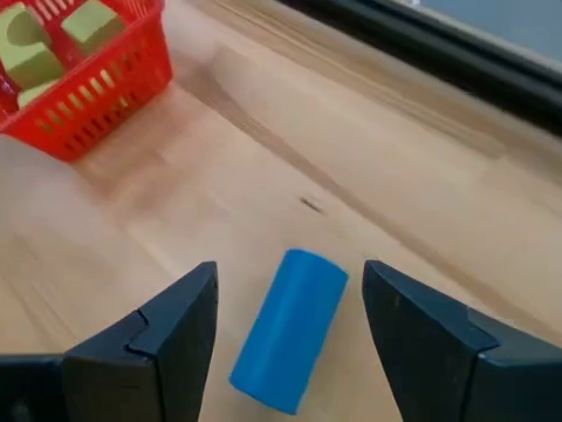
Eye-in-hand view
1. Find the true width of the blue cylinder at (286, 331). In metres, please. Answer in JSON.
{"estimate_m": 0.03}
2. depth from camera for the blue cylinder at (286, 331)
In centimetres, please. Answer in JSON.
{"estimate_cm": 16}
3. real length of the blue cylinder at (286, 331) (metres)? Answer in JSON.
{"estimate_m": 0.06}
